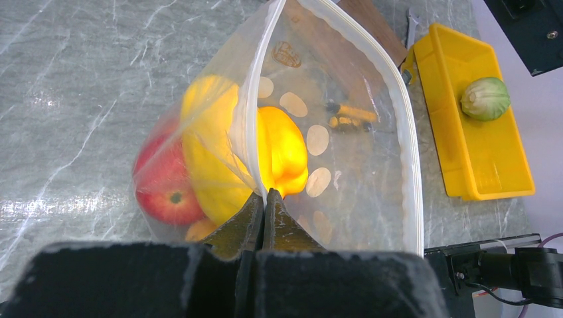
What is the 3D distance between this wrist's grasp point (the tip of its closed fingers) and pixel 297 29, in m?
0.11

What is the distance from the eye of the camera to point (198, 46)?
387mm

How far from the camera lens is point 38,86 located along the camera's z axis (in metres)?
0.29

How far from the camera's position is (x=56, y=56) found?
0.30m

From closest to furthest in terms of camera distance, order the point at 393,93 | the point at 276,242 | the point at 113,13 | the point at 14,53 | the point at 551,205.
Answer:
the point at 276,242 < the point at 393,93 < the point at 14,53 < the point at 113,13 < the point at 551,205

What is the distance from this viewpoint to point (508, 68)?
30.53 inches

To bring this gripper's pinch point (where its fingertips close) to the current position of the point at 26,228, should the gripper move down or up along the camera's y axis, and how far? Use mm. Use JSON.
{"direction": "down", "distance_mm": 45}

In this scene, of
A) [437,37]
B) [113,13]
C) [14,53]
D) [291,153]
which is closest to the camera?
[291,153]

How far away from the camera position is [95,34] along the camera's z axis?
12.87 inches

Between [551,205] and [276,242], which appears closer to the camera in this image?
[276,242]

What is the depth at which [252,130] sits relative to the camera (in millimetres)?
125

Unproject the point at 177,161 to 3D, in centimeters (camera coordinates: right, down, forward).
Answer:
(-7.4, 0.1, 20.5)

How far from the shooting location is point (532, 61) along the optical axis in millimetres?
256

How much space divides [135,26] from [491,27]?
3.108ft

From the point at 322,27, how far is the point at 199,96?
91 mm

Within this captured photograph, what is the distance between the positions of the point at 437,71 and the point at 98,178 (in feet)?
2.01

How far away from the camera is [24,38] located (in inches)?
11.55

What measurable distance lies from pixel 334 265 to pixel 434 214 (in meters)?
0.59

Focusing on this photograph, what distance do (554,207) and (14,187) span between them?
991 mm

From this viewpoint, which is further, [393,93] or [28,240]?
[28,240]

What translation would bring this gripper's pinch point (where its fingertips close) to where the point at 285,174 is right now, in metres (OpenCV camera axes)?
(0.010, -0.006, 0.088)

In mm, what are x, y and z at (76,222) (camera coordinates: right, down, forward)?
(-200, 61, 277)

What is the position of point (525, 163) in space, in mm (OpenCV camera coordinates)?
(547, 5, 633)

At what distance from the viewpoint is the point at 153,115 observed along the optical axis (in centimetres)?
33.6

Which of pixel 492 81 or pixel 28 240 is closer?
pixel 28 240

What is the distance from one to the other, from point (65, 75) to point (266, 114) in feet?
0.76

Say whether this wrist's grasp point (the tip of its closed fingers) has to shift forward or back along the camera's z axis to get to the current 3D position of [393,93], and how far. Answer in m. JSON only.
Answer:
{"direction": "forward", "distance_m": 0.043}
